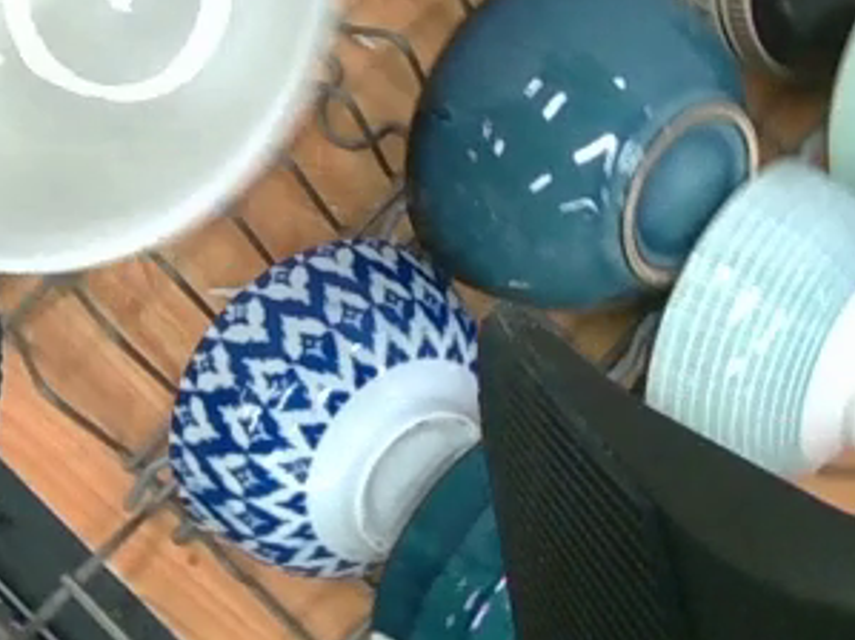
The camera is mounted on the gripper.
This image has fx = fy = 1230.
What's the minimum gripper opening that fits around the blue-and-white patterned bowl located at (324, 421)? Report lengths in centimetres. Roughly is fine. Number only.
8

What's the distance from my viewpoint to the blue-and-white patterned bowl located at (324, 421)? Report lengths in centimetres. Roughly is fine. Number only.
36

